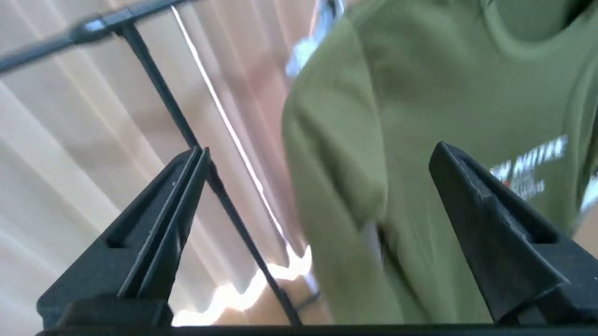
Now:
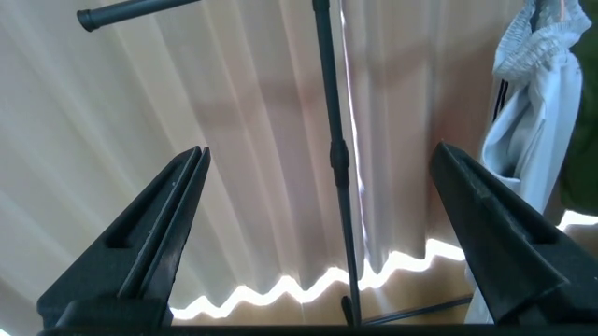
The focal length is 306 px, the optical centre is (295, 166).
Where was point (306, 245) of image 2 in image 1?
[229, 253]
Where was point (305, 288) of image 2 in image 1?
[242, 292]
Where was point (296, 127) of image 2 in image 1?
[182, 148]
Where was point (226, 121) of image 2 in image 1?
[110, 159]
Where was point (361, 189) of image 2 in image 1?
[260, 188]
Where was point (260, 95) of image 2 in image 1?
[136, 128]
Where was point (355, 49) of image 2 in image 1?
[212, 71]
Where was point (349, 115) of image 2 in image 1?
[227, 127]
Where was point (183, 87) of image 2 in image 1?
[54, 137]
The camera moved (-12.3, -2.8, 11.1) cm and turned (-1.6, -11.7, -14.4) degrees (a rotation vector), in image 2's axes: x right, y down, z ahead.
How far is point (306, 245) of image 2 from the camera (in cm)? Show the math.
Same point in image 1: (229, 253)
Lens distortion: small
Without the rotation = (229, 253) rotated by (1.6, 11.7, 14.4) degrees = (274, 231)
Disparity in x = 274 - 306 = -32 px
Pixels from centre = 274 - 295 = -21 px
Depth = (focal length × move right - pixels from centre × move ahead) / disparity = (306 × (-12.3) - (-21) × 11.1) / (-32) = (-3763.8 - (-233.1)) / (-32) = -3530.7 / (-32) = 110.3 cm
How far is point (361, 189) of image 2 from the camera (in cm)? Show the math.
Same point in image 1: (260, 188)
Lens distortion: small
Without the rotation = (260, 188) rotated by (1.6, 11.7, 14.4) degrees = (319, 178)
Disparity in x = 319 - 361 = -42 px
Pixels from centre = 319 - 295 = 24 px
Depth = (focal length × move right - pixels from centre × move ahead) / disparity = (306 × (-12.3) - 24 × 11.1) / (-42) = (-3763.8 - 266.4) / (-42) = -4030.2 / (-42) = 96.0 cm
